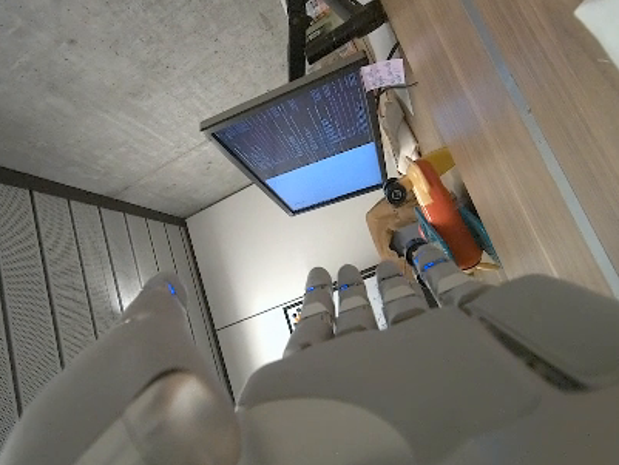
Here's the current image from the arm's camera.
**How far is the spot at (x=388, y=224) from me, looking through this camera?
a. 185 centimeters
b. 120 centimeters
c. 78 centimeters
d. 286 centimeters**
a

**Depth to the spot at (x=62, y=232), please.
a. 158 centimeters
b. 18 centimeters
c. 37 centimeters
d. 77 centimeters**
a

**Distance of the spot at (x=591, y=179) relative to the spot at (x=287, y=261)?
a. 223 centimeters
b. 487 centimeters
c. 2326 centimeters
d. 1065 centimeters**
a

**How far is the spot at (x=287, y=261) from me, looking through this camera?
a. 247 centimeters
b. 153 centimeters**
a

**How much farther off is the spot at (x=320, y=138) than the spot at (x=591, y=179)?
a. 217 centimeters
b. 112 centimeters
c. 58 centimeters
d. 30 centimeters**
c

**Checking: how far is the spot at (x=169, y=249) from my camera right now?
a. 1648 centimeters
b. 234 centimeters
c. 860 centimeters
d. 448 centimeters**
b

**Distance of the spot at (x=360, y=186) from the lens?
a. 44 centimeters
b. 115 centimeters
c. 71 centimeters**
b

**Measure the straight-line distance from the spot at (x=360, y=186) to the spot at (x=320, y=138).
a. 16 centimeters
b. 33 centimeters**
b

